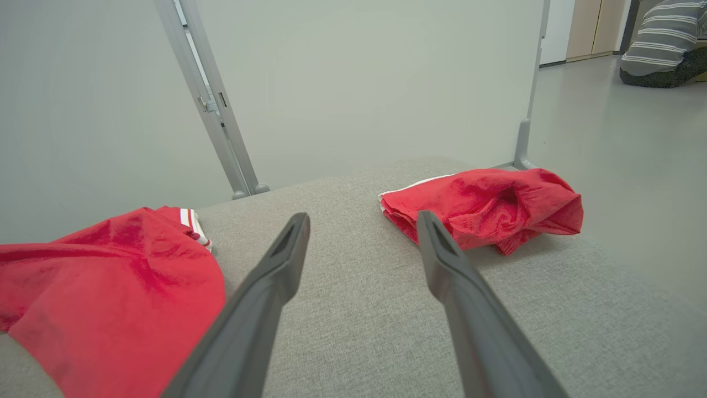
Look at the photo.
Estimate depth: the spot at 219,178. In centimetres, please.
70.6 cm
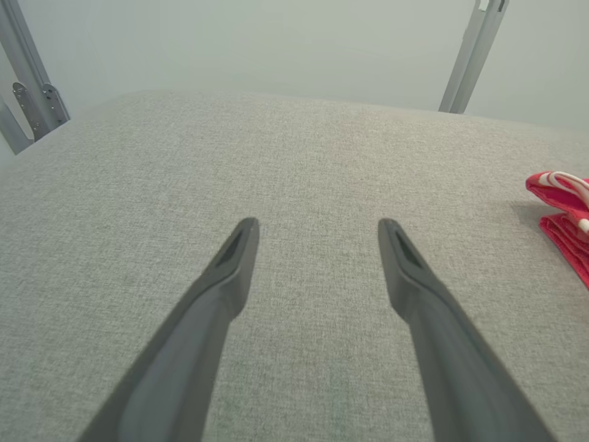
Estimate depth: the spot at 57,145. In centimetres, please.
29.2 cm
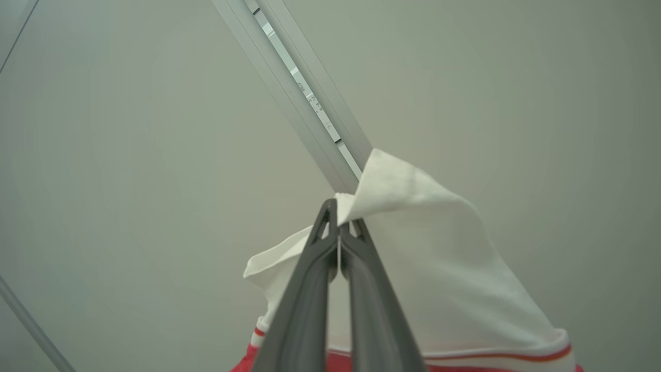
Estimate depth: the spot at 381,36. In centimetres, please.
29.8 cm
